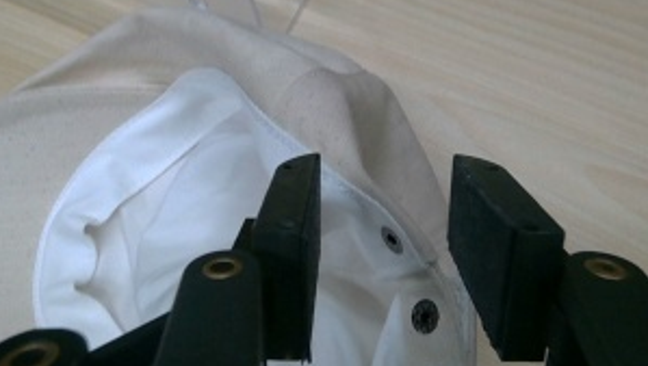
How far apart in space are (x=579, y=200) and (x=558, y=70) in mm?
70

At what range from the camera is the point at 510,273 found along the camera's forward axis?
0.242 ft

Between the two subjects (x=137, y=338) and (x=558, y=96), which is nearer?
(x=137, y=338)

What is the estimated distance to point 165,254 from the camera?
0.226 meters

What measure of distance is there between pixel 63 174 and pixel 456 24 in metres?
0.222

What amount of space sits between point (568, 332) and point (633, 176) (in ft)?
0.662

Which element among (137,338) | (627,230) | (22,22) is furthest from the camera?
(22,22)

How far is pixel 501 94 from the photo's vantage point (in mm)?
242

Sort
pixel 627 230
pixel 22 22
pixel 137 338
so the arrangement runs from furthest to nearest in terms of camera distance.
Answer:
pixel 22 22
pixel 627 230
pixel 137 338

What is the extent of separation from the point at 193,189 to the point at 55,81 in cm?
9.7

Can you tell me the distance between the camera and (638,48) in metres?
0.241

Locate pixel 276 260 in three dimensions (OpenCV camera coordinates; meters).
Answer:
(-0.007, 0.012, 0.076)

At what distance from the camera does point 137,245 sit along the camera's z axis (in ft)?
0.766

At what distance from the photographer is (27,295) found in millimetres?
234

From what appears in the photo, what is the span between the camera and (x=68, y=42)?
273 mm

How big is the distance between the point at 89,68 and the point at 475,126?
200 mm

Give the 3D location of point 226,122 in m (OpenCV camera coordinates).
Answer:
(-0.047, -0.030, 0.231)

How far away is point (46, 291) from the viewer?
0.230 metres

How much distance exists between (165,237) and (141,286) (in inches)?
1.01

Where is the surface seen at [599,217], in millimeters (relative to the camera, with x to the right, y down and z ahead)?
(135, 17, 224)

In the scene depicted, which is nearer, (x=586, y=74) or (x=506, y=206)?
(x=506, y=206)

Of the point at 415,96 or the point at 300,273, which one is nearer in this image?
the point at 300,273

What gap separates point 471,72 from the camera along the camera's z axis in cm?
24.6
